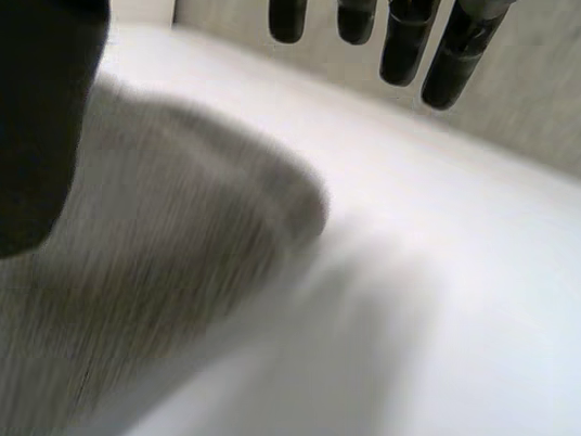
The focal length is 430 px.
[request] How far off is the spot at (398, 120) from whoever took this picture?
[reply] 25.3 in
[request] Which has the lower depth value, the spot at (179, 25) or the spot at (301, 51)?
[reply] the spot at (301, 51)
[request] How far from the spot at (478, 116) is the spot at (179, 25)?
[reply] 24.4 in
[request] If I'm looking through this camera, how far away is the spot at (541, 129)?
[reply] 23.1 in
